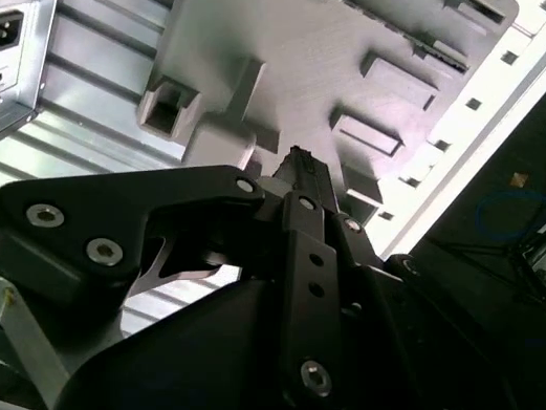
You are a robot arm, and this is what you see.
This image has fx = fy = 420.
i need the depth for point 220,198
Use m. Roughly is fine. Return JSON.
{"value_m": 0.11}
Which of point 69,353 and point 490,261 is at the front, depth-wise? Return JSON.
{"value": "point 69,353"}
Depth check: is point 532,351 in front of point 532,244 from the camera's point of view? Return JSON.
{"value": false}
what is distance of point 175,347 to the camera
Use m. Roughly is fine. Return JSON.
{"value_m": 0.07}
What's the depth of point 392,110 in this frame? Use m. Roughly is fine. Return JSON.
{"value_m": 0.32}
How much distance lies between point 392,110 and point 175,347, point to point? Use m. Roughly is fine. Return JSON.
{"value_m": 0.29}
